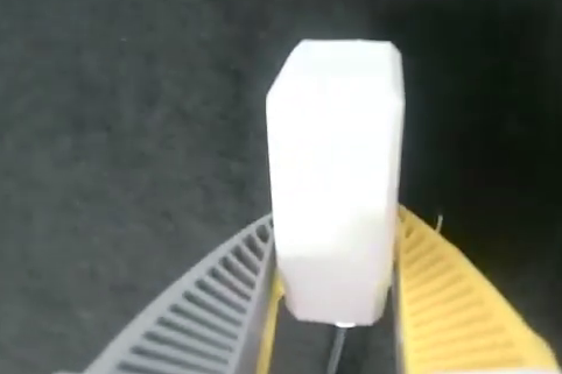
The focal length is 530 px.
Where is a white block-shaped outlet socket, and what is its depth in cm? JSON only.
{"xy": [335, 98], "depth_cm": 9.1}
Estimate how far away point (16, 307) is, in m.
0.17
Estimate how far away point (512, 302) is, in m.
0.12
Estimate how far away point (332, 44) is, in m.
0.11
